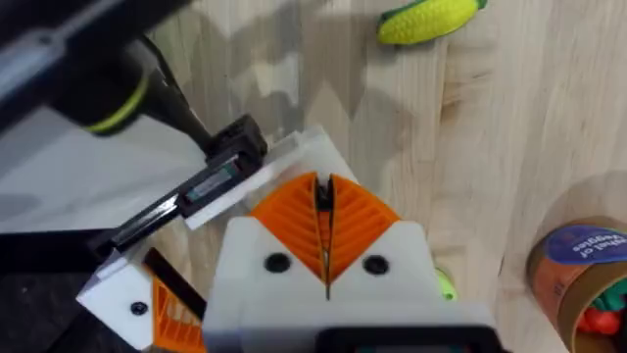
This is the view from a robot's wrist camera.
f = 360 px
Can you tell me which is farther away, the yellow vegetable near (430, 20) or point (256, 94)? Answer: Between the yellow vegetable near (430, 20) and point (256, 94), the greater distance from the camera belongs to point (256, 94).
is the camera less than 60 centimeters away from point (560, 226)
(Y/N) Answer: Y.
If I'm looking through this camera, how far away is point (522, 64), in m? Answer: The camera is separated from point (522, 64) by 0.341 meters.
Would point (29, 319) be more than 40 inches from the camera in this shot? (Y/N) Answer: Y.
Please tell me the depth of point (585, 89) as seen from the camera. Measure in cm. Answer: The range from the camera to point (585, 89) is 35.0 centimeters.
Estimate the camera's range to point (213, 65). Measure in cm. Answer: From where the picture was taken, point (213, 65) is about 34.0 centimeters away.
